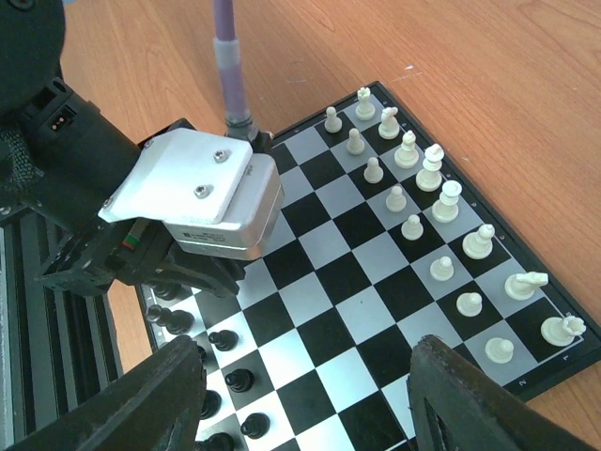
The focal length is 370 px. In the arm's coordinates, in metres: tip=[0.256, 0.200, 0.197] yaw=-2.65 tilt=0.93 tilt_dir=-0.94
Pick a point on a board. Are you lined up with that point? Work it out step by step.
Board: pixel (329, 315)
Where the gripper would land if lowered straight down: (351, 389)
Error right in the image ~ -0.014 m
Error up in the image ~ 0.050 m
Image right, in the arm's axes = (cos(yaw), sin(yaw)) = (cos(-2.65), sin(-2.65)) = (-0.882, -0.472)
Image up, in the arm's axes = (-sin(yaw), cos(yaw)) = (0.472, -0.882)
Move = error right * image right + error up * image up = -0.014 * (-0.882, -0.472) + 0.050 * (0.472, -0.882) = (0.036, -0.037) m
New position = tip + move = (0.256, 0.200) + (0.036, -0.037) = (0.292, 0.163) m
Distance to move = sqrt(0.036**2 + (-0.037)**2) = 0.052 m
Lined up (within 0.02 m)? 0.052 >= 0.02, so no
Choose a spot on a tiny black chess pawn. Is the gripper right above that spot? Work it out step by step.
Tiny black chess pawn: pixel (178, 321)
Where the gripper would land if lowered straight down: (351, 389)
Error right in the image ~ -0.127 m
Error up in the image ~ 0.045 m
Image right, in the arm's axes = (cos(yaw), sin(yaw)) = (cos(-2.65), sin(-2.65)) = (-0.882, -0.472)
Image up, in the arm's axes = (-sin(yaw), cos(yaw)) = (0.472, -0.882)
Move = error right * image right + error up * image up = -0.127 * (-0.882, -0.472) + 0.045 * (0.472, -0.882) = (0.133, 0.020) m
New position = tip + move = (0.256, 0.200) + (0.133, 0.020) = (0.389, 0.220) m
Distance to move = sqrt(0.133**2 + 0.020**2) = 0.134 m
Lined up (within 0.02 m)? 0.134 >= 0.02, so no
